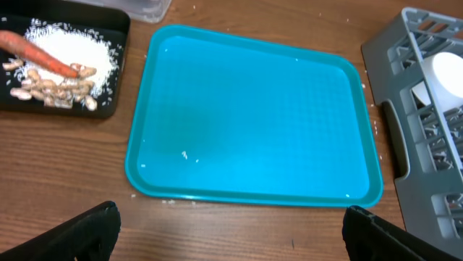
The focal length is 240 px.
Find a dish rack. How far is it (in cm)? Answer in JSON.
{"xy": [439, 211], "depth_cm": 34.9}
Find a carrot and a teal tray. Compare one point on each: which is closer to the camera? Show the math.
Carrot: pixel (15, 44), depth ≈ 32.9 cm
Teal tray: pixel (251, 135), depth ≈ 38.9 cm
Depths: 32.9 < 38.9
Closer to the camera: carrot
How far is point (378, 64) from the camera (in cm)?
48.6
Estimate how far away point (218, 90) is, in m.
0.41
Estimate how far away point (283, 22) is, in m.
0.51
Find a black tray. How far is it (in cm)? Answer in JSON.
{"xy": [106, 20], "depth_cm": 38.7}
